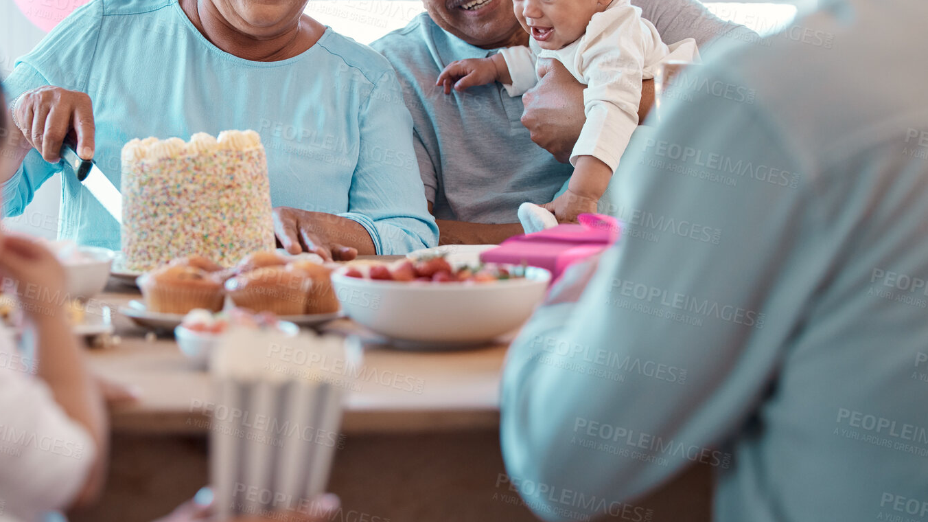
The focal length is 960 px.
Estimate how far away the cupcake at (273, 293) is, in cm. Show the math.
Edges: (224, 286), (310, 286)
Real size: about 8.5 cm
Apparent size = 310 - 224 = 86 px
Distance from the camera = focal length * real size / apparent size = 960 * 8.5 / 86 = 94.9 cm
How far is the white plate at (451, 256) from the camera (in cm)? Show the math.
Edges: (406, 257), (496, 245)
Real size: about 11.5 cm
Apparent size = sqrt((496 - 406)^2 + (257 - 245)^2) = 91 px
Distance from the camera = focal length * real size / apparent size = 960 * 11.5 / 91 = 121.3 cm
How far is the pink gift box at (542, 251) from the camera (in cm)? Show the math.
Edges: (483, 261), (616, 219)
Real size: about 16.1 cm
Apparent size = sqrt((616 - 483)^2 + (261 - 219)^2) = 139 px
Distance from the camera = focal length * real size / apparent size = 960 * 16.1 / 139 = 111.2 cm
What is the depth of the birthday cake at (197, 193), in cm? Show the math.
Edges: (122, 200), (270, 200)
Real size: about 19.4 cm
Apparent size = 270 - 122 = 148 px
Distance from the camera = focal length * real size / apparent size = 960 * 19.4 / 148 = 125.8 cm
